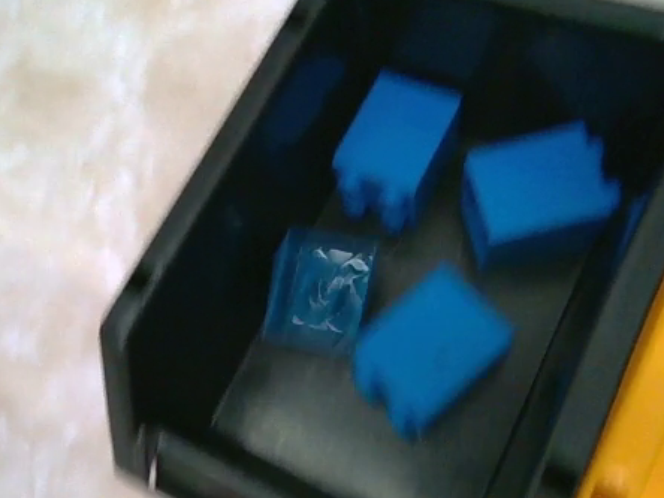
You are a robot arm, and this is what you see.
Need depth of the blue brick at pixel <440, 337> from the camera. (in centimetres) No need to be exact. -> 18 cm
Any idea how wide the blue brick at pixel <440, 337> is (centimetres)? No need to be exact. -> 3 cm
